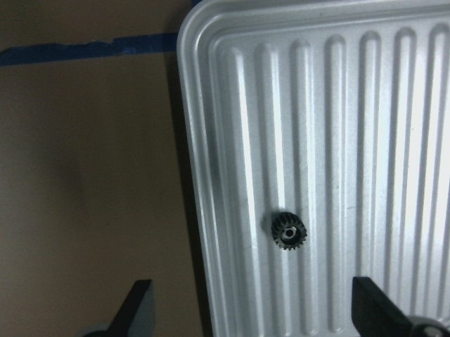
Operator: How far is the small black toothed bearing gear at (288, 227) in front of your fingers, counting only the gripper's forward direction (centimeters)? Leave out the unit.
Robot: 5.0
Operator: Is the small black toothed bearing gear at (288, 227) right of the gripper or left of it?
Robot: right
